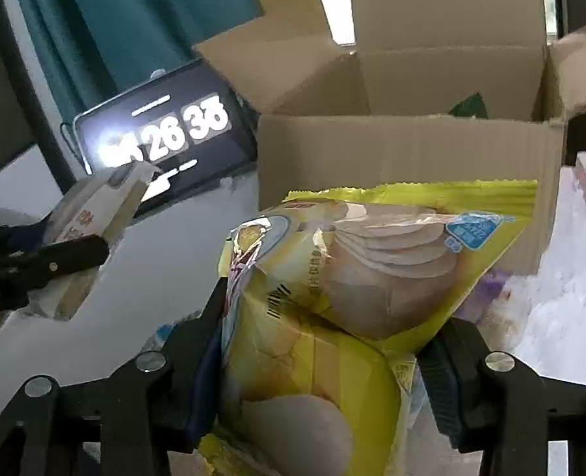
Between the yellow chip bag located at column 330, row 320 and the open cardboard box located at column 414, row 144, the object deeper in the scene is the open cardboard box.
